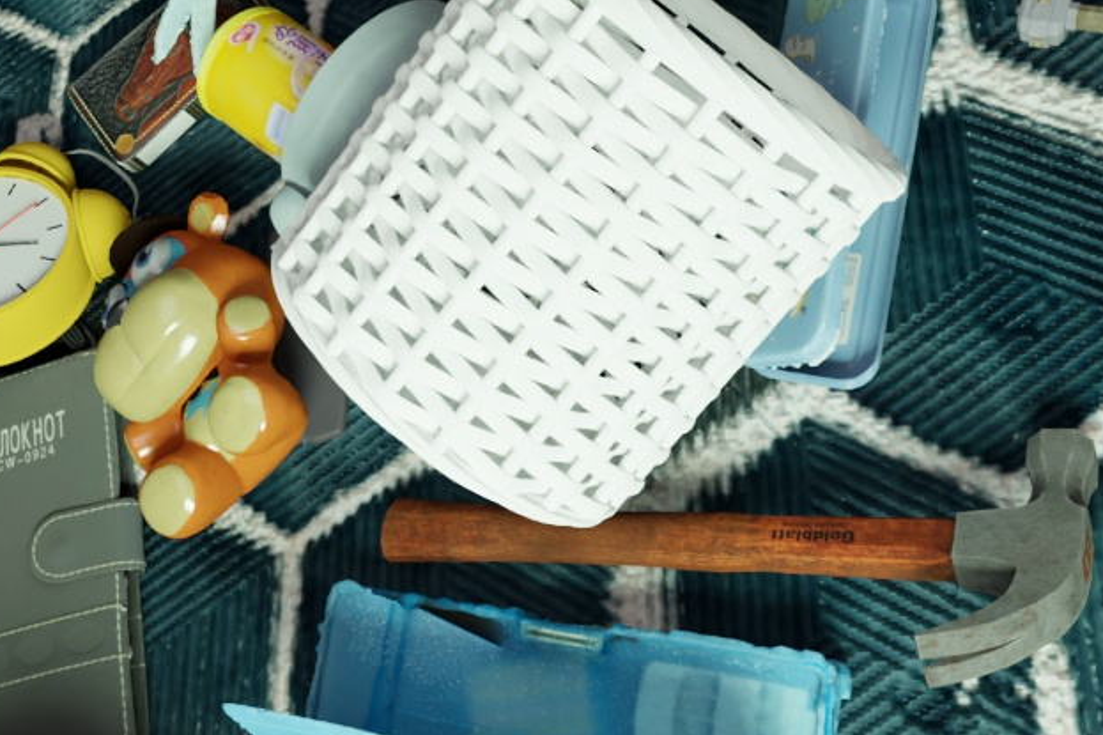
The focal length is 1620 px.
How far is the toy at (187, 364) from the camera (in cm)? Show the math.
Opposite edges: (213, 194), (166, 537)
True size ≈ 17.0 cm
Apparent size = √((213 − 166)² + (537 − 194)²) = 346 px
Depth = focal length × true size ÷ apparent size = 1620 × 17.0 ÷ 346 = 79.6 cm
